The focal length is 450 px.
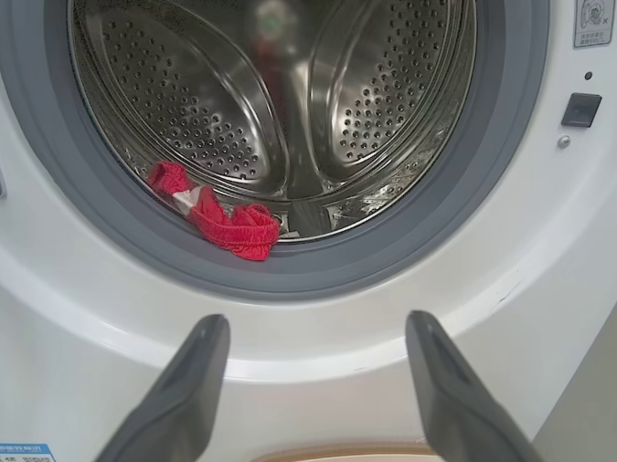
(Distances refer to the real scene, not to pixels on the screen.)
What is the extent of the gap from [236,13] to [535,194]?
1.515 ft

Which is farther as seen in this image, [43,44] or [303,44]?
[303,44]

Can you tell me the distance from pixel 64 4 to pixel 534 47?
0.990 feet

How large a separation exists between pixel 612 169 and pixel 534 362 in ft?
0.657

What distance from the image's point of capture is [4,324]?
35.5cm

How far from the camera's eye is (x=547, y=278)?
36.9 centimetres

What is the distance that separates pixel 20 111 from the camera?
29.7 centimetres

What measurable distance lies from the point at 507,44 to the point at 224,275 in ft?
0.878

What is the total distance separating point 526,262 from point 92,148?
361 millimetres

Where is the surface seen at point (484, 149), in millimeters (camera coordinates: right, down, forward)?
(132, -60, 332)

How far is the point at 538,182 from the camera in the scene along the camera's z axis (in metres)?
0.347

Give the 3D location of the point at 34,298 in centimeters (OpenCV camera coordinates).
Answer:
(-21.8, 5.4, 35.1)

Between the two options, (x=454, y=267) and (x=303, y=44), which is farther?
(x=303, y=44)

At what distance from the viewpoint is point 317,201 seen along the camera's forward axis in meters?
0.731

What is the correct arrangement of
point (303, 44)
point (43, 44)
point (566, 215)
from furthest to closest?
point (303, 44) > point (566, 215) > point (43, 44)

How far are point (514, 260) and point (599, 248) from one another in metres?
0.068

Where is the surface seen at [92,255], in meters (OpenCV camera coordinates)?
(-0.169, 0.020, 0.353)

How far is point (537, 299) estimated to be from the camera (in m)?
0.381

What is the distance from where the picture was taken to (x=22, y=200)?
12.88 inches

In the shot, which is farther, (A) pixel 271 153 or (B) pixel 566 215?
(A) pixel 271 153

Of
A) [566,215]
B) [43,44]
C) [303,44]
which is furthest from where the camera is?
[303,44]

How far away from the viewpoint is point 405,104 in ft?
2.258

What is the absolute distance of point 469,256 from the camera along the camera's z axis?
14.87 inches
